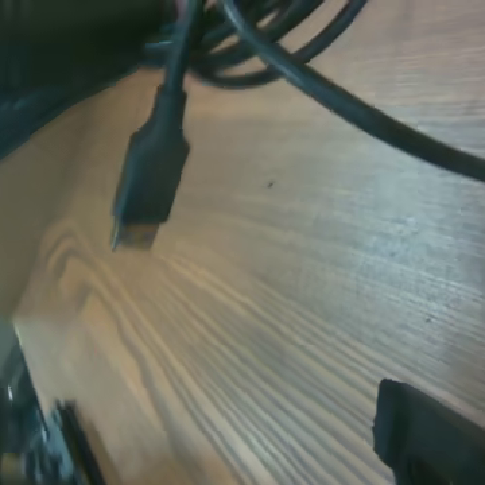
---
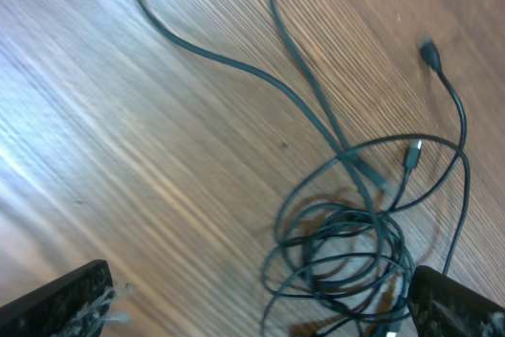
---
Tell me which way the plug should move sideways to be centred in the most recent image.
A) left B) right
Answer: A
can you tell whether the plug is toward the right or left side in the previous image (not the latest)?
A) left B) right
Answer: A
